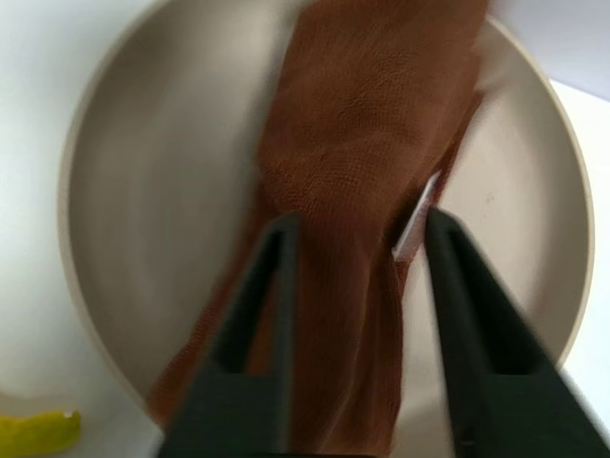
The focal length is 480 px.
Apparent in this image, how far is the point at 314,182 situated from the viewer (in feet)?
0.58

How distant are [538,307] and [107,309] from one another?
18.6 centimetres

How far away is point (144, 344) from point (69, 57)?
0.428 ft

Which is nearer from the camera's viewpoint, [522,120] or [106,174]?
[106,174]

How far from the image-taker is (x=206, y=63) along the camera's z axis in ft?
0.69

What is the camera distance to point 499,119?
0.777 ft

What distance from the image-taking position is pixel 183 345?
0.19 metres

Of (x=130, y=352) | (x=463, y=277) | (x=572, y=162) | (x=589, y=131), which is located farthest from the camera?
(x=589, y=131)

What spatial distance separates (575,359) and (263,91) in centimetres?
20.3

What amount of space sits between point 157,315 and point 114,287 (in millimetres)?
20

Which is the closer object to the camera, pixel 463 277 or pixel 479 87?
pixel 463 277

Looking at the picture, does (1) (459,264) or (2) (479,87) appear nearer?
(1) (459,264)

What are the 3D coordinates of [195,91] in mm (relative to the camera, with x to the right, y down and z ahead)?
(-47, -59, 209)

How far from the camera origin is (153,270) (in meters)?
0.19

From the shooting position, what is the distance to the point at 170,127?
205 millimetres

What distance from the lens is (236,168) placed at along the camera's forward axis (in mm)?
214

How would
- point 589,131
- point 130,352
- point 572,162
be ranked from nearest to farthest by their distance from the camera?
point 130,352 < point 572,162 < point 589,131

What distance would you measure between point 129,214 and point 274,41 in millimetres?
101

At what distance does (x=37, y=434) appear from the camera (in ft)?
0.55

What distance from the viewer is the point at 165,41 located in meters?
0.20

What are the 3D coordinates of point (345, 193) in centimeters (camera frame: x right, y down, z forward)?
(1.5, -1.3, 17.3)

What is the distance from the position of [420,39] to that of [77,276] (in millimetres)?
161

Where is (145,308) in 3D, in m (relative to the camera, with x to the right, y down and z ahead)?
(-0.061, 0.031, 0.185)
